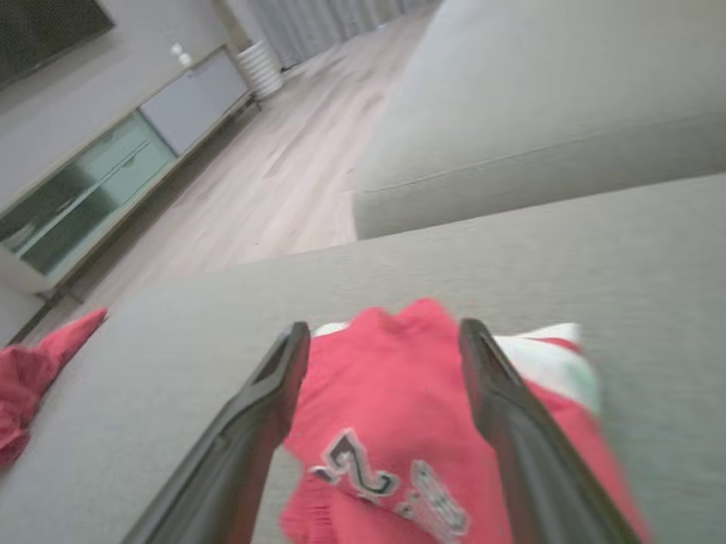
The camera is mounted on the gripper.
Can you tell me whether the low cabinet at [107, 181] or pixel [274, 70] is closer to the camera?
low cabinet at [107, 181]
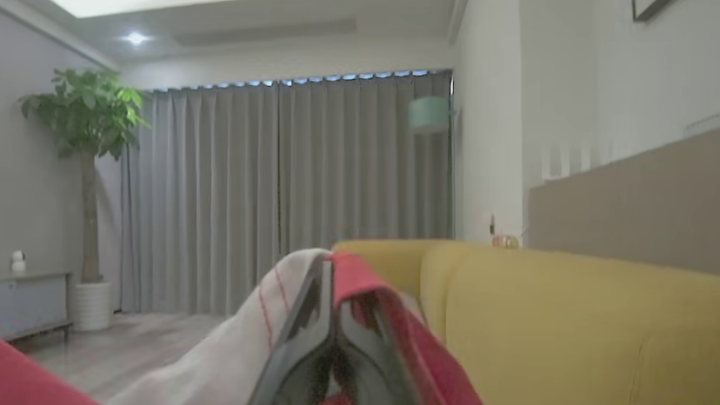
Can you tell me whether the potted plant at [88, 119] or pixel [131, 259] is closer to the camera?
potted plant at [88, 119]
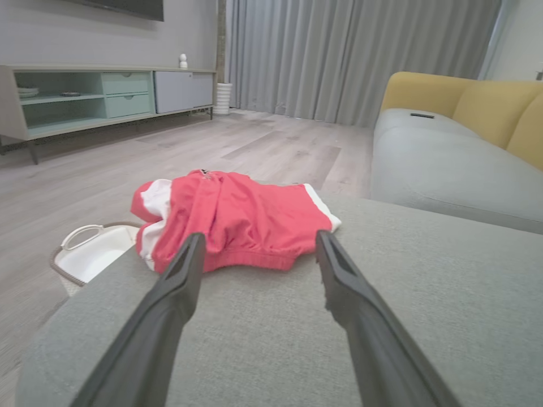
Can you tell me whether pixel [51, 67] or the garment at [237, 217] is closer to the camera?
garment at [237, 217]
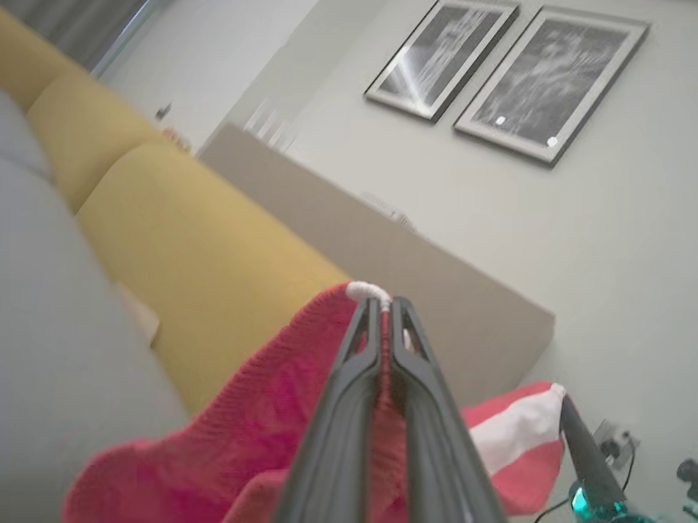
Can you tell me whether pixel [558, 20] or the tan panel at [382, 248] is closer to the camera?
tan panel at [382, 248]
